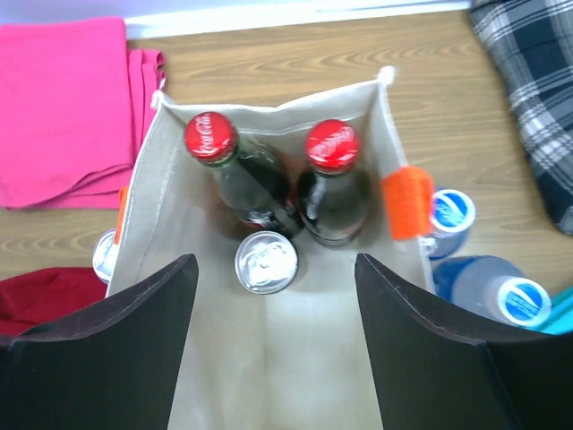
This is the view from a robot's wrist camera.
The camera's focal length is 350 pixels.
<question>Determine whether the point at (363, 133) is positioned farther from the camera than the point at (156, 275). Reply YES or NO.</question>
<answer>YES</answer>
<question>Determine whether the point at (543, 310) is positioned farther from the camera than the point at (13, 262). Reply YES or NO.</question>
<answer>NO</answer>
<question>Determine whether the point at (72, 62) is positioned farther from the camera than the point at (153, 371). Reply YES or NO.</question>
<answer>YES</answer>
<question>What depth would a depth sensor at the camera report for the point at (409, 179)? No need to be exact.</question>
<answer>19 centimetres</answer>
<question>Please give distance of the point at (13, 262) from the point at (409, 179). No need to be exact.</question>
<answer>56 centimetres</answer>
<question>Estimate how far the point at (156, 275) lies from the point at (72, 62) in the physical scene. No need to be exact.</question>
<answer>54 centimetres</answer>
